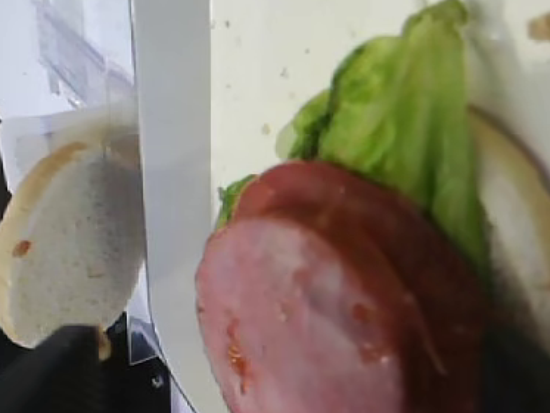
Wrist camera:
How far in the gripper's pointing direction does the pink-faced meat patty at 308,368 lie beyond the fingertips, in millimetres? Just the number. 17
